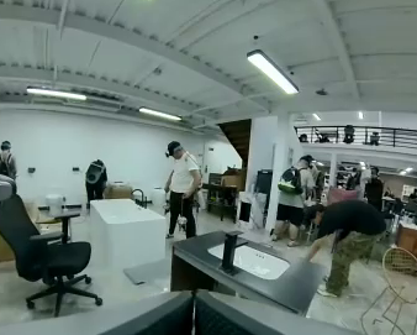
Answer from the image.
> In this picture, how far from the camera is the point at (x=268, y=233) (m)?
3.744 m.
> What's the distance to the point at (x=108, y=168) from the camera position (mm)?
4827 mm.
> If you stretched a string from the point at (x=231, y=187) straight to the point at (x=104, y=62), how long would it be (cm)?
384.1 cm.
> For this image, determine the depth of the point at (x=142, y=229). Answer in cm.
206.2 cm.
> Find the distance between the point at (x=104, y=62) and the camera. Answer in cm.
273.2 cm.
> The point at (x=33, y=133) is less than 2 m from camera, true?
Nope.
